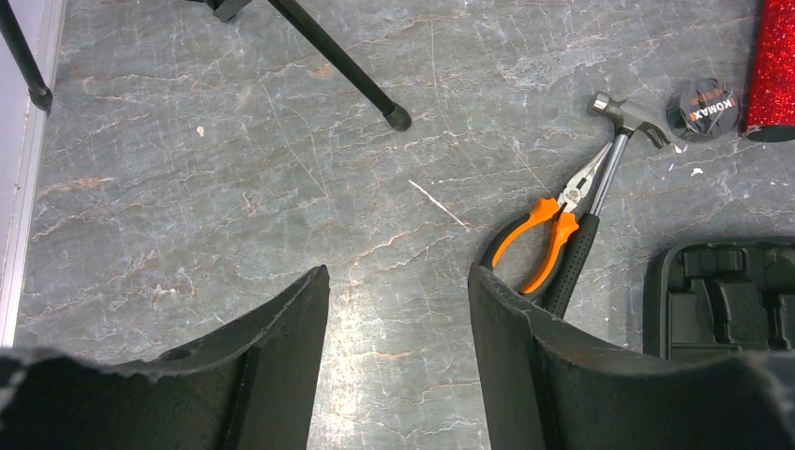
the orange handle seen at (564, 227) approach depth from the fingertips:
13.2 cm
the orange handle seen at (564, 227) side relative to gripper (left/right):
right
